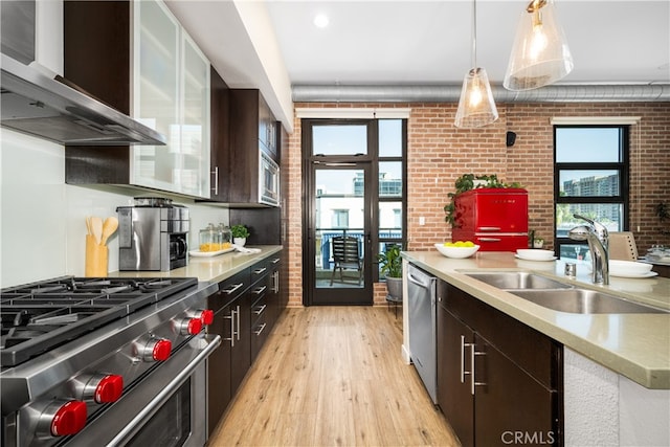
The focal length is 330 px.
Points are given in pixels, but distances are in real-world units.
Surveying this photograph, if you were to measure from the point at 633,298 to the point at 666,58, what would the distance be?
14.5ft

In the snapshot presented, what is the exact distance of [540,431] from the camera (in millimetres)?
934

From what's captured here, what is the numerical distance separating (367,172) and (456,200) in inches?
50.7

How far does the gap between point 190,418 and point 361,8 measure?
3.22 metres

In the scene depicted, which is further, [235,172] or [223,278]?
[235,172]

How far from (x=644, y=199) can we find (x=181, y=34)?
6.17 m

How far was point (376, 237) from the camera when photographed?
15.6ft

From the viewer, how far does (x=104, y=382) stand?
77 centimetres

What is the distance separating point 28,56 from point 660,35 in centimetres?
508

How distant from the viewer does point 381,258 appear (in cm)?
445

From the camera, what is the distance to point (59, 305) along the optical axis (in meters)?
1.00

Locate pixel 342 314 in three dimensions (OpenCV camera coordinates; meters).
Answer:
(0.10, 1.18, 4.27)

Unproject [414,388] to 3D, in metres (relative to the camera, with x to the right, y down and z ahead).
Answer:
(0.55, 1.16, 2.31)

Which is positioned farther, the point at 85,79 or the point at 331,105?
the point at 331,105

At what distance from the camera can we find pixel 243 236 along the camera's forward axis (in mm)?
3619

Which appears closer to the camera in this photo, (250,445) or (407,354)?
(250,445)

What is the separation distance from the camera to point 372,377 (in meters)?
2.49

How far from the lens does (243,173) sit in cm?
311

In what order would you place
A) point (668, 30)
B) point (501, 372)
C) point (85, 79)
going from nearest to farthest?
point (501, 372), point (85, 79), point (668, 30)

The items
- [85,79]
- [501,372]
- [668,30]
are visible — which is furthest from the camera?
[668,30]

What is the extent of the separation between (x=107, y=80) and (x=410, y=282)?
7.36ft

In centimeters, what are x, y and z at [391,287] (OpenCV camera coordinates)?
(73, 83, 429)

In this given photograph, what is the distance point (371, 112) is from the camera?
4.59m
